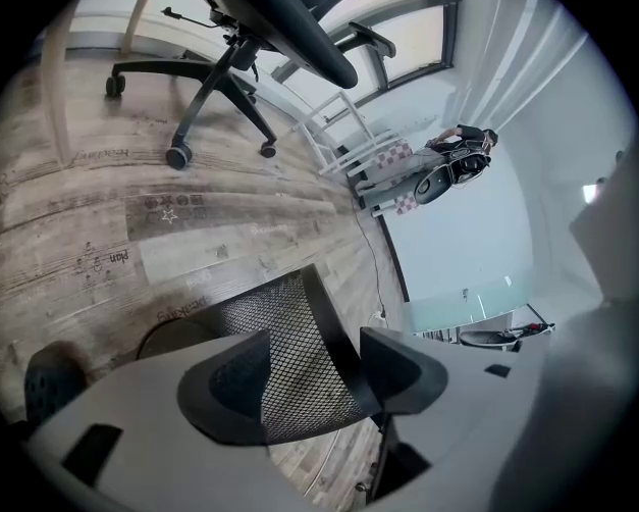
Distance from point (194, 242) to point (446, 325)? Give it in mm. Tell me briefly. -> ~3443 mm
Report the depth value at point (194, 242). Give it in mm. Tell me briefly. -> Depth: 295 mm.
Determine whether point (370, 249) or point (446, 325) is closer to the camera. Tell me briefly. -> Point (370, 249).
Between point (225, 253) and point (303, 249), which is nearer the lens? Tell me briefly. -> Point (225, 253) is the nearer one.
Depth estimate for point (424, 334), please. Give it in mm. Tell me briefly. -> Approximately 2751 mm.
